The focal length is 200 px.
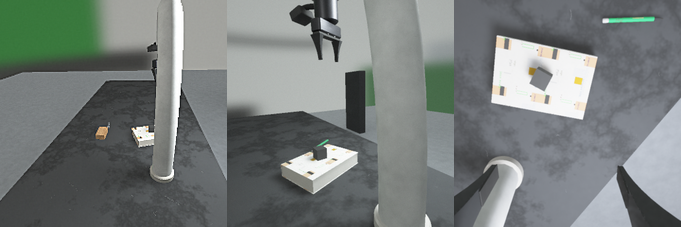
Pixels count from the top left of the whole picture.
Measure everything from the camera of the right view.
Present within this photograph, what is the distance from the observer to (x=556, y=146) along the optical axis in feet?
1.551

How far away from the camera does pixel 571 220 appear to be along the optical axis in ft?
1.797

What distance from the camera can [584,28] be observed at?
389mm

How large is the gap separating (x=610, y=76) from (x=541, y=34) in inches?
6.30

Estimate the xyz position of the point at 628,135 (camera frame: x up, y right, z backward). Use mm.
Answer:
(-49, 140, -465)

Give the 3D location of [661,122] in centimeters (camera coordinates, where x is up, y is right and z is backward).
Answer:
(-4.9, 52.4, -112.9)

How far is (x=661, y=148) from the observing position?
3.882ft

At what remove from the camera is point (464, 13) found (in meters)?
0.379

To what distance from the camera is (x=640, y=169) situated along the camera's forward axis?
1.231m

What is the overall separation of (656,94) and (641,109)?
4.5 centimetres

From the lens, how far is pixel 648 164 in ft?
4.003

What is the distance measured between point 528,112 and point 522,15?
19.0 centimetres

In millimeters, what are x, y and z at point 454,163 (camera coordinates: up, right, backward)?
(-119, -268, -486)

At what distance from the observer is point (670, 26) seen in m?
0.389

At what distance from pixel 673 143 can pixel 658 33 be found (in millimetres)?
958

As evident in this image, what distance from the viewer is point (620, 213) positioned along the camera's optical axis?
1343 millimetres

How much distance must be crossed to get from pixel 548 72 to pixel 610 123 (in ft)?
0.605
